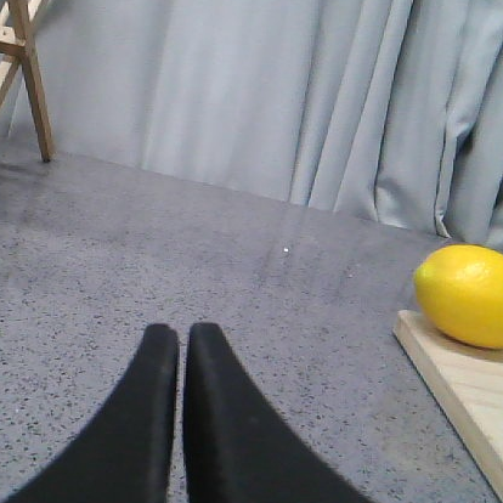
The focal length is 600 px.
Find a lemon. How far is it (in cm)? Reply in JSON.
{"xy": [476, 293], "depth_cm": 37.6}
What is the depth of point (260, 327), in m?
0.410
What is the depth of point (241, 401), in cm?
8.4
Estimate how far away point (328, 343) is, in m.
0.407
